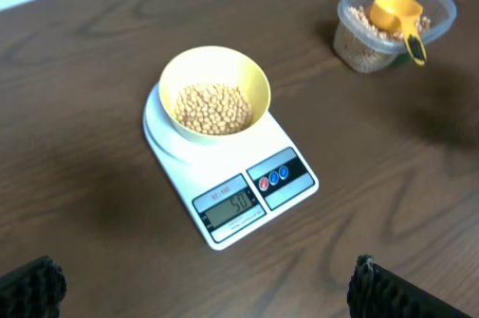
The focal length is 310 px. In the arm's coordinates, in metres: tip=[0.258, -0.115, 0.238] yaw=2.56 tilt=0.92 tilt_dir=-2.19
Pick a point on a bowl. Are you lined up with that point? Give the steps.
Bowl: pixel (209, 64)
Spot straight below the gripper: (195, 309)
Error right in the picture ≈ 0.007 m
Error up in the picture ≈ 0.262 m
Picture right, in the arm's axes = (cos(yaw), sin(yaw)) = (cos(2.56), sin(2.56)) = (-0.836, 0.549)
Picture up, in the arm's axes = (-sin(yaw), cos(yaw)) = (-0.549, -0.836)
Move = error right * picture right + error up * picture up = 0.007 * (-0.836, 0.549) + 0.262 * (-0.549, -0.836) = (-0.150, -0.215) m
Target = tip + move = (0.258, -0.115) + (-0.150, -0.215) = (0.108, -0.330) m
Length of the move = sqrt((-0.150)^2 + (-0.215)^2) = 0.262 m
Lined up (within 0.02 m)? 0.262 >= 0.02, so no
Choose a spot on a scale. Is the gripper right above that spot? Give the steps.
Scale: pixel (242, 181)
Spot straight below the gripper: (195, 309)
Error right in the picture ≈ 0.049 m
Error up in the picture ≈ 0.135 m
Picture right, in the arm's axes = (cos(yaw), sin(yaw)) = (cos(2.56), sin(2.56)) = (-0.836, 0.549)
Picture up, in the arm's axes = (-sin(yaw), cos(yaw)) = (-0.549, -0.836)
Move = error right * picture right + error up * picture up = 0.049 * (-0.836, 0.549) + 0.135 * (-0.549, -0.836) = (-0.115, -0.086) m
Target = tip + move = (0.258, -0.115) + (-0.115, -0.086) = (0.143, -0.201) m
Length of the move = sqrt((-0.115)^2 + (-0.086)^2) = 0.144 m
Lined up (within 0.02 m)? 0.144 >= 0.02, so no
